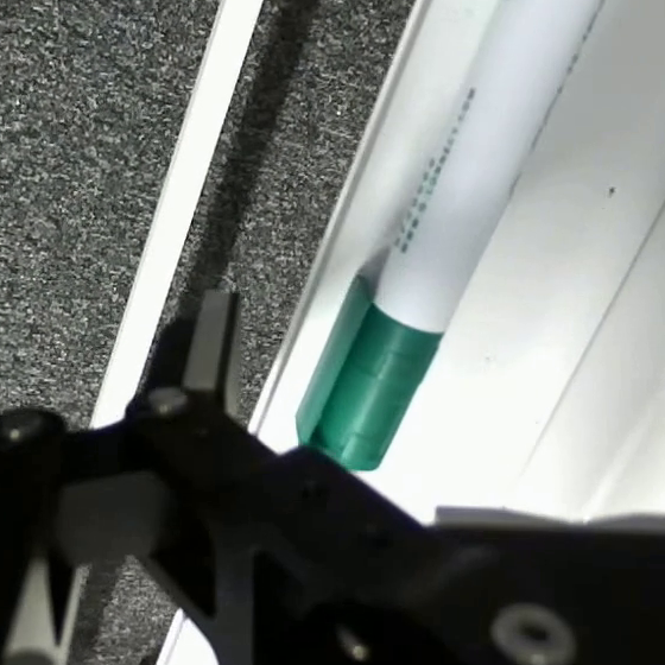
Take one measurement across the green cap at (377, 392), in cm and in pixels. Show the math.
Physical size ≈ 1.6 cm
Edge pixels: (338, 372), (407, 408)
Size in the image = √((407 − 338)² + (408 − 372)²) = 78 px
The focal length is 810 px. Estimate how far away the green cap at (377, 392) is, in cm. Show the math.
Distance from the camera = focal length × physical size / size in the image = 810 × 1.6 / 78 = 16.6 cm
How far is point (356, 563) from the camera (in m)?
0.085
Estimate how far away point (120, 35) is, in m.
0.767
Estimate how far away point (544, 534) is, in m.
0.093
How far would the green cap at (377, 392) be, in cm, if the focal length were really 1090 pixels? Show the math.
Distance from the camera = focal length × physical size / size in the image = 1090 × 1.6 / 78 = 22.4 cm
